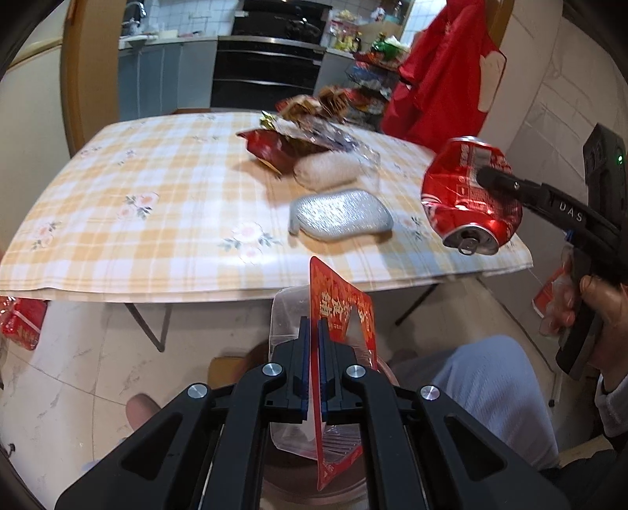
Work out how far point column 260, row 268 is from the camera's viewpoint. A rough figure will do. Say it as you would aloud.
Twenty-six centimetres

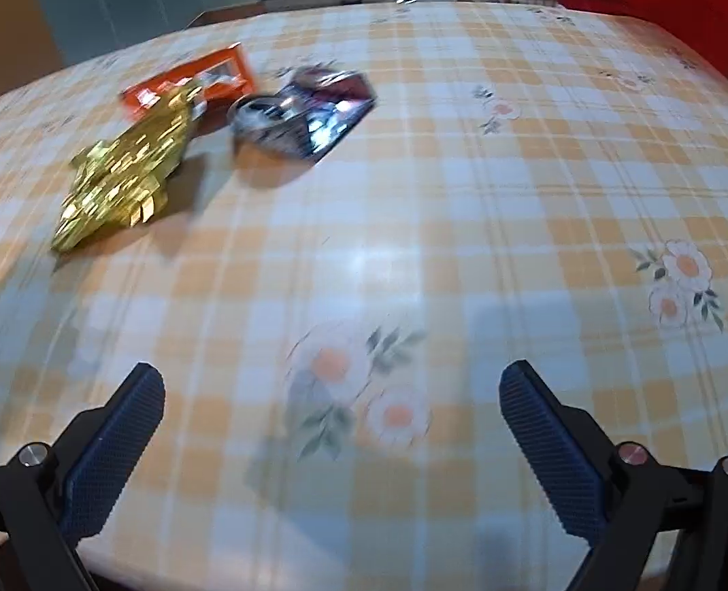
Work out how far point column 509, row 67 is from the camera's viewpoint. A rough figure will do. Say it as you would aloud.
Thirty-two centimetres

